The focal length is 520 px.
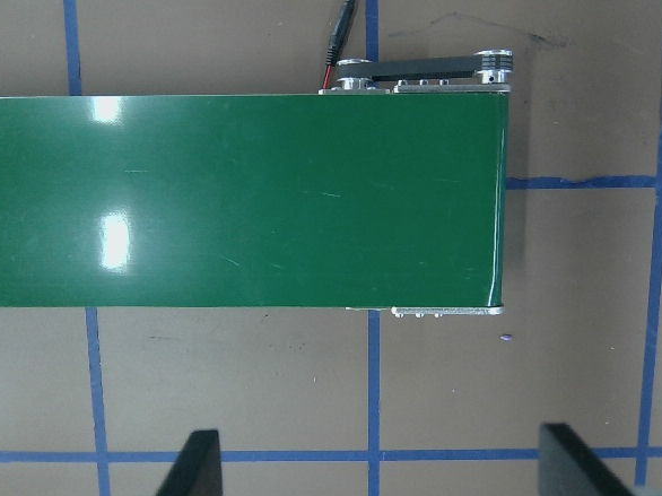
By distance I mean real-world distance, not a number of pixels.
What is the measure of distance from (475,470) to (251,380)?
0.710 ft

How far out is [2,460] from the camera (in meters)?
0.480

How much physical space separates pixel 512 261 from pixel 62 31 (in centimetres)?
41.3

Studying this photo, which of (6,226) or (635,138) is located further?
(635,138)

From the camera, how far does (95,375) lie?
0.465 metres

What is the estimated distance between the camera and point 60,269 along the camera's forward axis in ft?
1.270

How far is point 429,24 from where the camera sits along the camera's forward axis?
41.1 cm

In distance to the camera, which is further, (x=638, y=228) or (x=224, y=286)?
(x=638, y=228)

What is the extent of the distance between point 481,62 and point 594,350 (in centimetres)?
26.7

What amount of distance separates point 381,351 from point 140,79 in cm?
30.2

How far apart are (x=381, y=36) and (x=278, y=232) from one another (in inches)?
7.05

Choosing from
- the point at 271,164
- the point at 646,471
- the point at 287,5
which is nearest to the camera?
the point at 271,164

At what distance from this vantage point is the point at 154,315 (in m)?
0.454

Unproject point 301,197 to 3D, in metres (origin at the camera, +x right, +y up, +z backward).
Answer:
(-0.021, 0.036, -0.372)

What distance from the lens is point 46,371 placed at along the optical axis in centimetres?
46.5

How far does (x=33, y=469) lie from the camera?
481 mm

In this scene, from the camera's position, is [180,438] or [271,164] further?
[180,438]

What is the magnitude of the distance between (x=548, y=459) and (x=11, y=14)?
1.598 feet

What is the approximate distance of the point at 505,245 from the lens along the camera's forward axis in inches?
17.20

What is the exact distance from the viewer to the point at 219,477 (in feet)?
0.477

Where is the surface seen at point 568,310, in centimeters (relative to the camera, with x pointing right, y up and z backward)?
(20.3, -5.3, -44.4)

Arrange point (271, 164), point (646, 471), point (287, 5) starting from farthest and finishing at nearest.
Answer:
1. point (646, 471)
2. point (287, 5)
3. point (271, 164)

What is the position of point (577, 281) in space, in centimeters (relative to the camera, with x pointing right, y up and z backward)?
(20.9, -2.9, -44.0)
